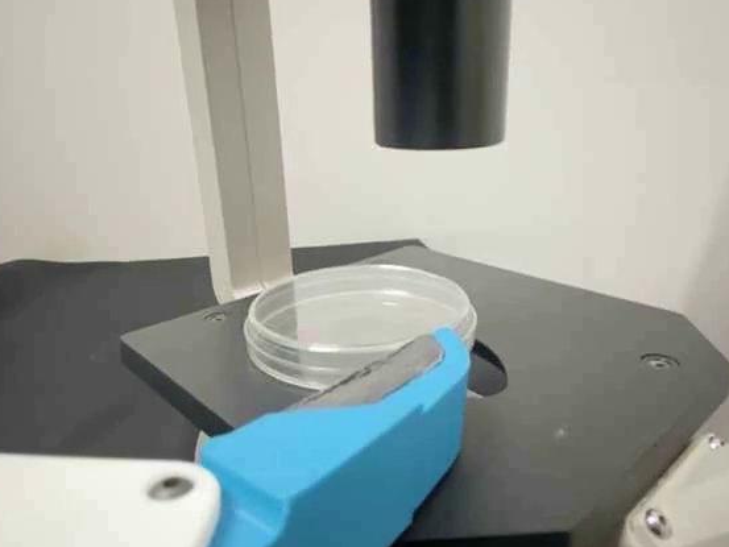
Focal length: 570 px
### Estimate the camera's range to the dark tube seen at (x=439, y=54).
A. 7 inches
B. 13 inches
A

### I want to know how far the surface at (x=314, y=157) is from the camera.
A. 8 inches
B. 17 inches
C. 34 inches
C

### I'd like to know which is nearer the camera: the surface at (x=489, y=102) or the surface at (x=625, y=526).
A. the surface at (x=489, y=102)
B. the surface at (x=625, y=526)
B

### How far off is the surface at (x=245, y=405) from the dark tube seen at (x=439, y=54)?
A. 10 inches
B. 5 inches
B

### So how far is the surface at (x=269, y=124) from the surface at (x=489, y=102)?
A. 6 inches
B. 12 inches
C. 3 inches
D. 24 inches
A

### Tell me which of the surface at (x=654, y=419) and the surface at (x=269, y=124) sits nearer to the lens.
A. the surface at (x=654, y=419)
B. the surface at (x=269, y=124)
A

